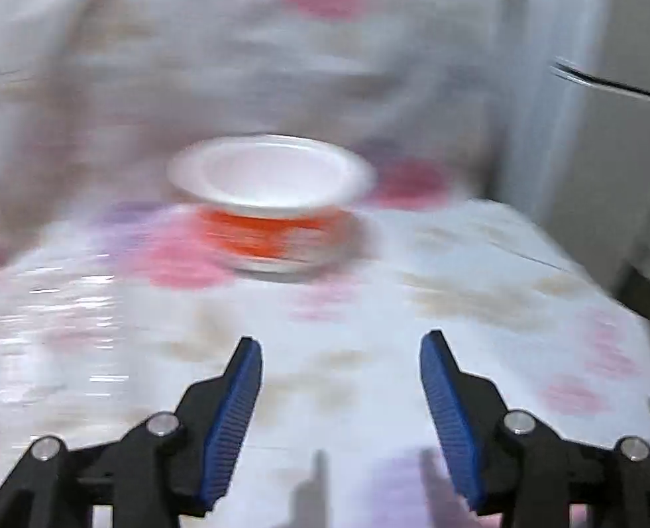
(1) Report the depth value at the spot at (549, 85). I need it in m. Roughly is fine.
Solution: 0.47 metres
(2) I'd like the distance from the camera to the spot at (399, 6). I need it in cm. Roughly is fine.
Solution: 34 centimetres
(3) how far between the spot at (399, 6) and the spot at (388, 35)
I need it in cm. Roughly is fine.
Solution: 3 centimetres
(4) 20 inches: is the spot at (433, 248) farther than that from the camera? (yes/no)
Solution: no
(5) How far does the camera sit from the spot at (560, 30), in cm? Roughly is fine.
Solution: 41 centimetres
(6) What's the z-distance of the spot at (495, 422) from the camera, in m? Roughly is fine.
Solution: 0.08 metres
